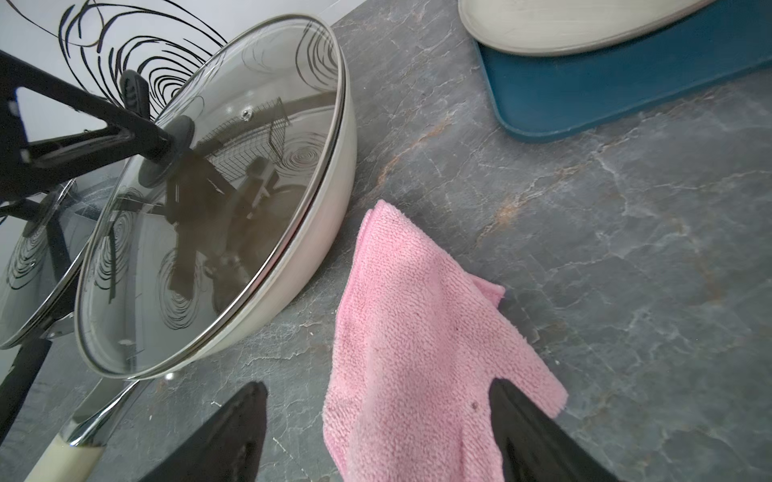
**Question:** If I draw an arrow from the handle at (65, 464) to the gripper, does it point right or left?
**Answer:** right

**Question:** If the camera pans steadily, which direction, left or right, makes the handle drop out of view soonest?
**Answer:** right

